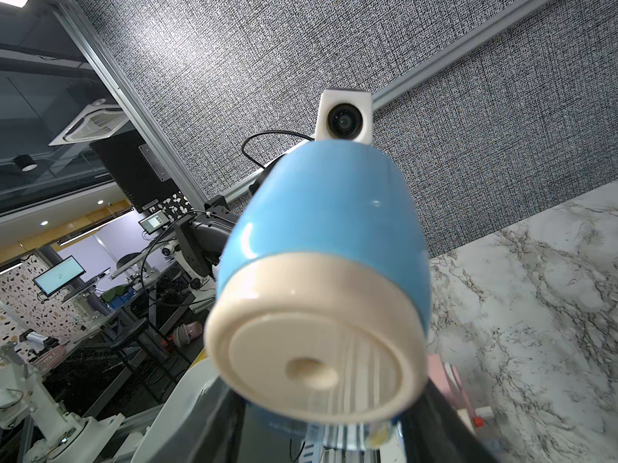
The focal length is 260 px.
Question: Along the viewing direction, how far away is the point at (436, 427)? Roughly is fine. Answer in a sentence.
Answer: Along the camera's viewing axis, the point at (436, 427) is 0.07 m out.

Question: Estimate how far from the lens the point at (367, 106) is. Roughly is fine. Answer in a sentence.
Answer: The z-distance from the camera to the point at (367, 106) is 0.15 m.

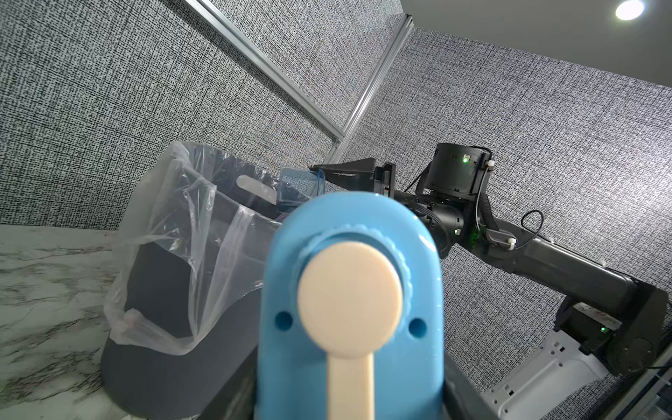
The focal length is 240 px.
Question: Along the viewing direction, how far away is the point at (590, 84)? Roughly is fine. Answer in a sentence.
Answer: Along the camera's viewing axis, the point at (590, 84) is 0.60 m out.

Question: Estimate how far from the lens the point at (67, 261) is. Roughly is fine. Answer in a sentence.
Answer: The z-distance from the camera to the point at (67, 261) is 0.38 m.

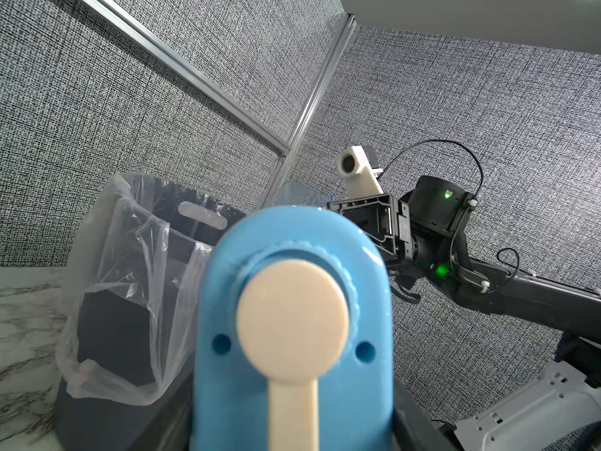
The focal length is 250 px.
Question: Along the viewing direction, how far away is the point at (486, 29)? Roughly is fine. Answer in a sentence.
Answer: Along the camera's viewing axis, the point at (486, 29) is 0.67 m out.

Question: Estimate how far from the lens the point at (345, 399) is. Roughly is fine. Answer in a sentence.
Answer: The z-distance from the camera to the point at (345, 399) is 0.07 m.

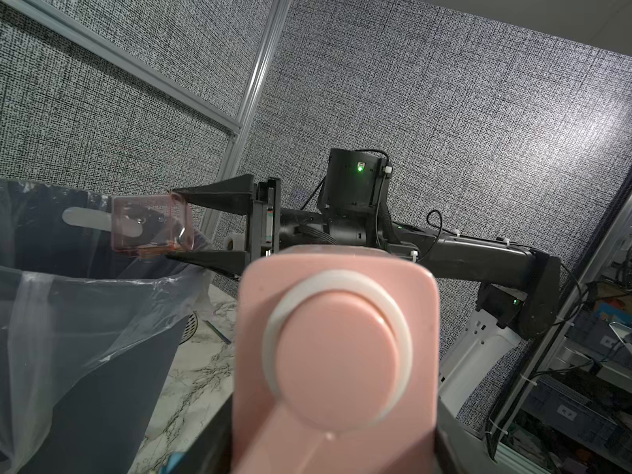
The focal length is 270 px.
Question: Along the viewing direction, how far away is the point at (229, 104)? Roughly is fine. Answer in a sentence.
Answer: Along the camera's viewing axis, the point at (229, 104) is 0.79 m out.

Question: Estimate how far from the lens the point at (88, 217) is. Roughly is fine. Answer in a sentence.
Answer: The z-distance from the camera to the point at (88, 217) is 0.35 m.

